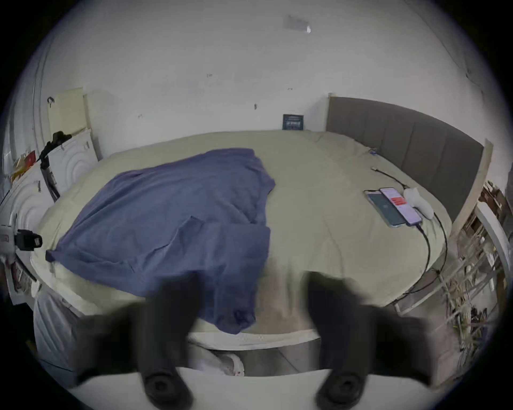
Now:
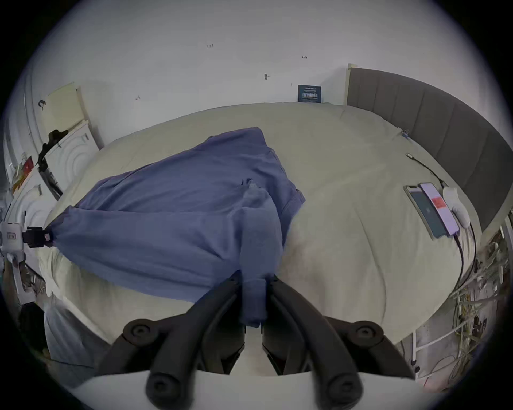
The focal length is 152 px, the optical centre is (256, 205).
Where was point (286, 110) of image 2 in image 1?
[271, 136]
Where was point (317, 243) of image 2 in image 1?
[286, 226]
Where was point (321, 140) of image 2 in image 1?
[296, 160]
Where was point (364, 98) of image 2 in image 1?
[340, 124]
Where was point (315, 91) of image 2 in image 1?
[298, 119]
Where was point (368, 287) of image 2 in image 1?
[326, 255]
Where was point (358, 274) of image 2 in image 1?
[317, 246]
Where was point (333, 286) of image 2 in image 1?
[298, 253]
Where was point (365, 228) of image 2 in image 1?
[324, 218]
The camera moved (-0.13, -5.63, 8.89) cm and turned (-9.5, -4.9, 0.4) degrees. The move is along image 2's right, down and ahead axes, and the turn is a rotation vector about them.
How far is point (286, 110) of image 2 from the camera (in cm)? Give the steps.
Same point in image 1: (271, 136)
Lens distortion: too large to triangulate
Depth ~ 62.8 cm
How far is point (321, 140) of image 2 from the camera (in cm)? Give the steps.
Same point in image 1: (296, 160)
Lens distortion: too large to triangulate
Depth ~ 36.8 cm
